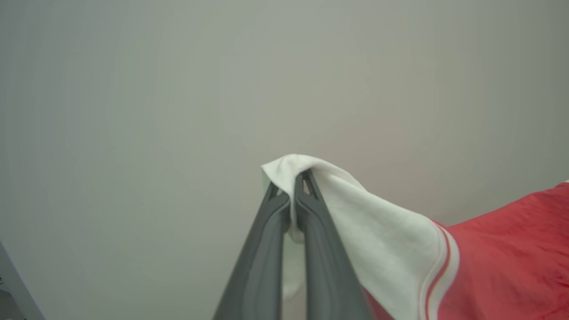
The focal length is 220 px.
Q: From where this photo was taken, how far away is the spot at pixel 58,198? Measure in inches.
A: ~11.5 inches
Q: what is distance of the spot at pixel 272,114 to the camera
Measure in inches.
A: ~14.8 inches
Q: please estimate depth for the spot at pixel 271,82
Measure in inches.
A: ~14.4 inches
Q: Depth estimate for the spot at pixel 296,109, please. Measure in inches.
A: ~15.2 inches
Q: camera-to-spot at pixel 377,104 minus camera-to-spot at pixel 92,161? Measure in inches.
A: ~4.2 inches
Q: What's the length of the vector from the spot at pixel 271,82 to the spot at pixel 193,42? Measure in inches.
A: ~5.4 inches
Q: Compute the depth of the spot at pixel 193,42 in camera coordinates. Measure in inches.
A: ~13.4 inches
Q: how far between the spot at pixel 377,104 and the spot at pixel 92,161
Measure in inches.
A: ~18.8 inches
